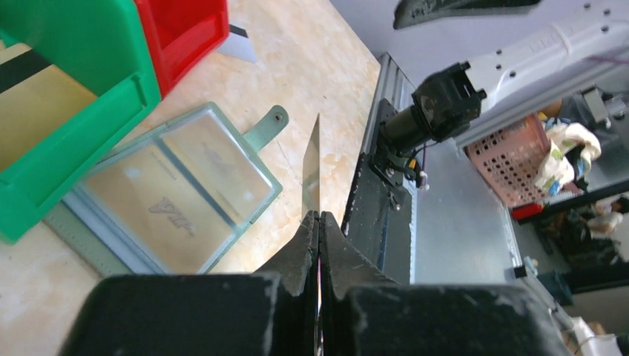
Query: Turning the photo upside down by spinning it 180 degrees, on which side would the card holder at pixel x=178, y=196 appear, left or right?
Result: Right
Query: To get the green bin at pixel x=81, y=96 more centred, should the arm rotate the camera a bit right?
Result: No
Query: If a curtain were drawn across the photo starting from the left edge, would the card holder at pixel x=178, y=196 be hidden before the centre is?
Result: Yes
